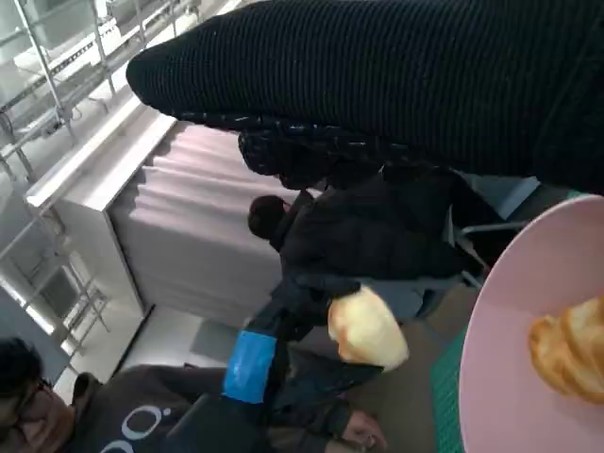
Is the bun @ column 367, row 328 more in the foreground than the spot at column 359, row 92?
no
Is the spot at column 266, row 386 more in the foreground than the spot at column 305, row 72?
no
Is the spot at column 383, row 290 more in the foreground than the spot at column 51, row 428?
no
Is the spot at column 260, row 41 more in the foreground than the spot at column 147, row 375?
yes
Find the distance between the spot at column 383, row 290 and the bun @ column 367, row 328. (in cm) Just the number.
93
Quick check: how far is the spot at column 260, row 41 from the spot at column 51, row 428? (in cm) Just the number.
77
